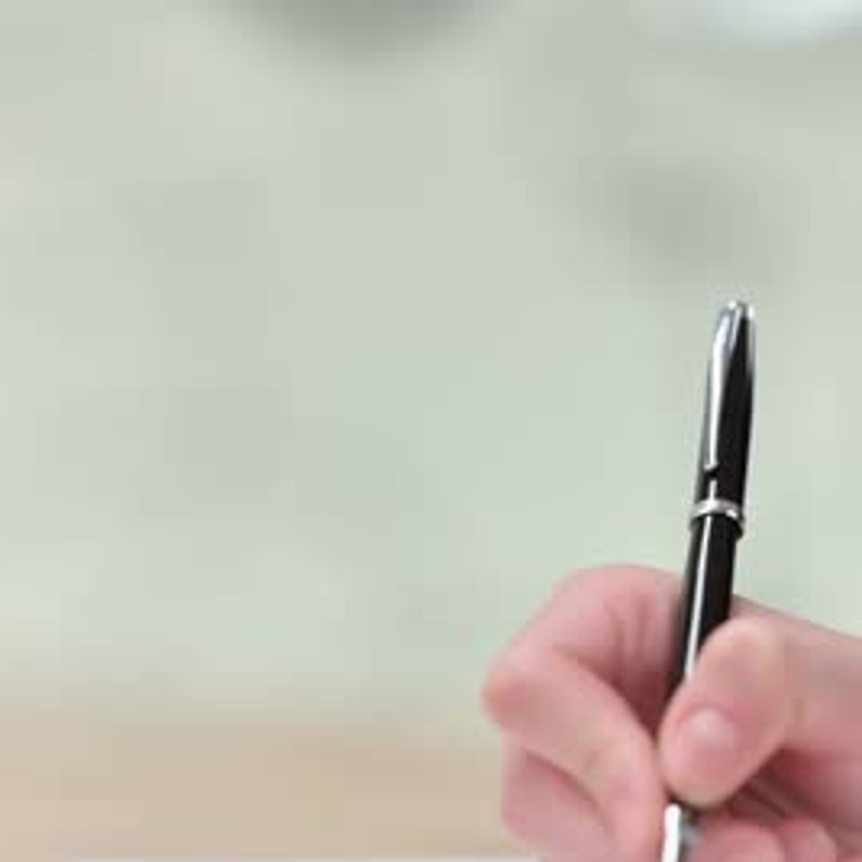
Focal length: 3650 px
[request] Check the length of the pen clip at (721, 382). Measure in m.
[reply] approximately 0.039 m
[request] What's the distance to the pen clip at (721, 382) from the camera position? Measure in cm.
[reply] approximately 80.3 cm
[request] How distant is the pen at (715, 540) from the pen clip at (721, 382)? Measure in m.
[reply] approximately 0.044 m
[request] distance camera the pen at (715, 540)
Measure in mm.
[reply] approximately 775 mm
